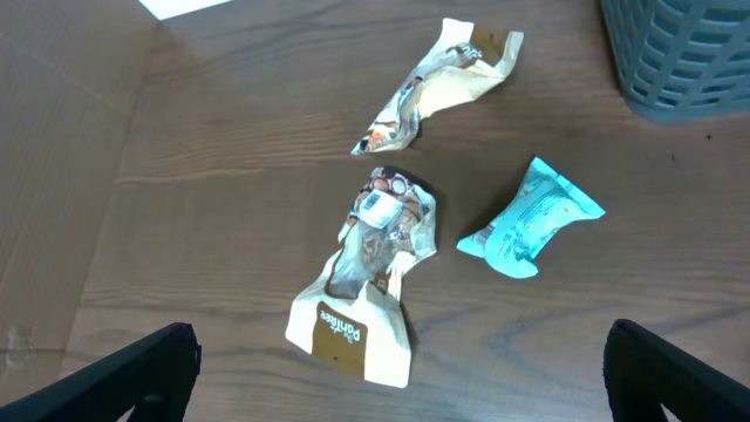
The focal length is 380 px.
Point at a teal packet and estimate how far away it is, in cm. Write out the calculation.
Pixel: (551, 204)
Opposite edges: (494, 268), (571, 183)
Span in the image = sqrt((571 - 494)**2 + (268 - 183)**2) = 115 px
True span ~ 11.6 cm
Depth = focal length * true span / span in the image = 380 * 11.6 / 115 = 38.3 cm
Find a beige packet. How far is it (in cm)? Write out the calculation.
Pixel: (347, 327)
Opposite edges: (343, 371), (386, 168)
Span in the image = sqrt((386 - 343)**2 + (371 - 168)**2) = 208 px
True span ~ 22.2 cm
Depth = focal length * true span / span in the image = 380 * 22.2 / 208 = 40.6 cm
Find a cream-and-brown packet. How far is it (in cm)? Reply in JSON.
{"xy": [466, 63], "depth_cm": 41.4}
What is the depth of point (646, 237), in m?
0.359
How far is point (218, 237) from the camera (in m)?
0.514
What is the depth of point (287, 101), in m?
0.555
